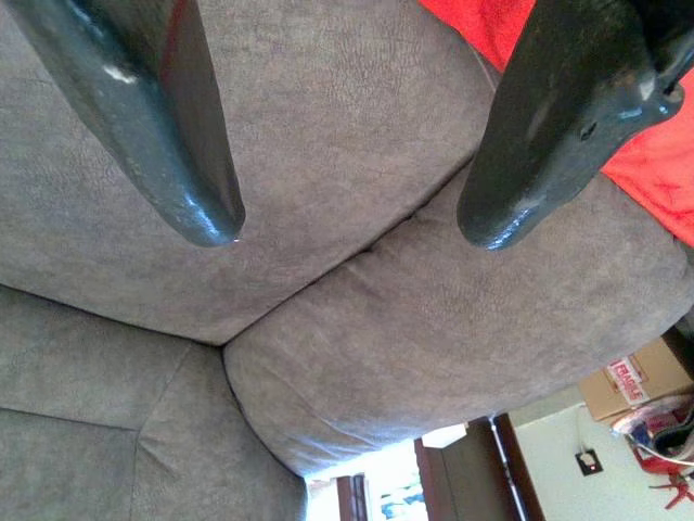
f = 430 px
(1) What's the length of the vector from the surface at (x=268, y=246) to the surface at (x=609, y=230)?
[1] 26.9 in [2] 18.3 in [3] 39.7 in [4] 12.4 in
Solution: 4
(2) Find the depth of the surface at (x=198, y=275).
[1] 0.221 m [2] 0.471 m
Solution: 2
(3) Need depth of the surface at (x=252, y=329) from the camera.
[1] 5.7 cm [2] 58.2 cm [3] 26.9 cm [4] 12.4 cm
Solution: 2
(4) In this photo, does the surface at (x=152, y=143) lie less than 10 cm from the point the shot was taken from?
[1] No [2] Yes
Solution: 2
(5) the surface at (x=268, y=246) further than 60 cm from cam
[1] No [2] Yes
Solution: 1
